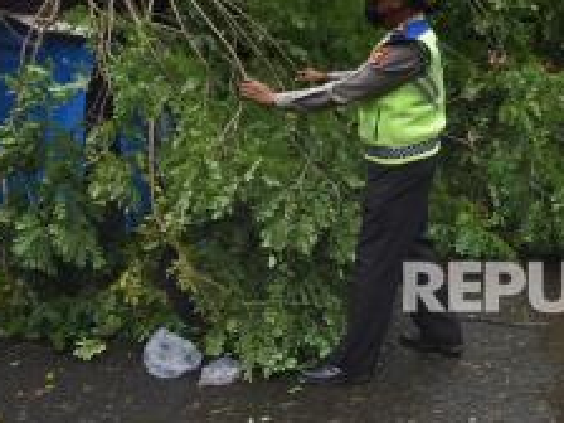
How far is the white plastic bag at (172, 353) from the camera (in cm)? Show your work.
Endpoints: (142, 356), (203, 356)
True size ~ 27.0 cm
Size in the image = 203 - 142 = 61 px
Focal length ~ 830 px
Distance = focal length * true size / size in the image = 830 * 27.0 / 61 = 367.4 cm
